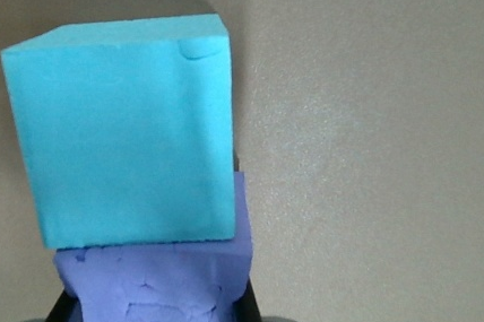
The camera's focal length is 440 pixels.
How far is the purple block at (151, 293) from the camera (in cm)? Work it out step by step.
Physical size ≈ 5.1 cm
Opposite edges: (82, 302), (246, 283)
Apparent size = √((246 − 82)² + (302 − 283)²) = 165 px
Distance from the camera = focal length × physical size ÷ apparent size = 440 × 5.1 ÷ 165 = 13.6 cm
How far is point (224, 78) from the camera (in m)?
0.114
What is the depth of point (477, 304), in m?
0.212
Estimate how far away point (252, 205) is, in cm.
19.3
